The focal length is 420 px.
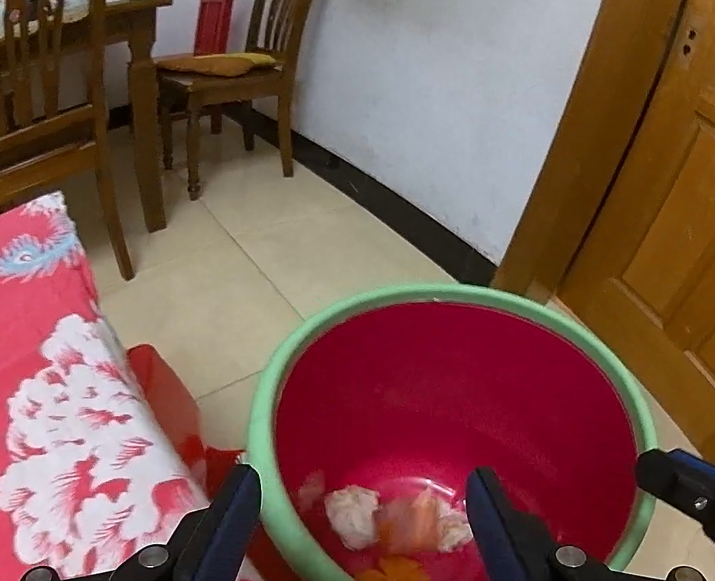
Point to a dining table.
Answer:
(131, 20)

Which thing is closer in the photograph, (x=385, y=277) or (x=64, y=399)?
(x=64, y=399)

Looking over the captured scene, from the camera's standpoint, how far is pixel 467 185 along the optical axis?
44.43 inches

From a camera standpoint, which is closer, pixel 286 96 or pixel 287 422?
pixel 287 422

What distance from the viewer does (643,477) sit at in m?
0.136

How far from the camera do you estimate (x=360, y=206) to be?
4.975 feet

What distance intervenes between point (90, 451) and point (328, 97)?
60.85 inches

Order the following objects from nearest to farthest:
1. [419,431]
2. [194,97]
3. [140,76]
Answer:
[419,431] → [140,76] → [194,97]

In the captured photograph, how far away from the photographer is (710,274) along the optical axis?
2.681 feet

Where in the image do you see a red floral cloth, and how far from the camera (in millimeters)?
[36, 444], 147 millimeters

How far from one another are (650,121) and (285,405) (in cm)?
115.4

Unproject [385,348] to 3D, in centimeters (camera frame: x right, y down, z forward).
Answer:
(2.1, 4.5, 32.1)

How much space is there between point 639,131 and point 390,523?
1.119 meters

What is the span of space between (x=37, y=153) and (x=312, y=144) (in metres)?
1.093

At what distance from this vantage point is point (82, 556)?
115mm

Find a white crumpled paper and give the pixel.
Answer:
(353, 512)

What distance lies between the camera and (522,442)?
33.9 cm

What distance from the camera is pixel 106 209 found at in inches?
36.73

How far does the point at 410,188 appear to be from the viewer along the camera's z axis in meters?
1.307

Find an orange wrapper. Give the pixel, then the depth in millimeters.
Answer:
[394, 573], 325 millimeters

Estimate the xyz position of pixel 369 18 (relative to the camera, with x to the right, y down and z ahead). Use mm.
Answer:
(33, -914, 1185)
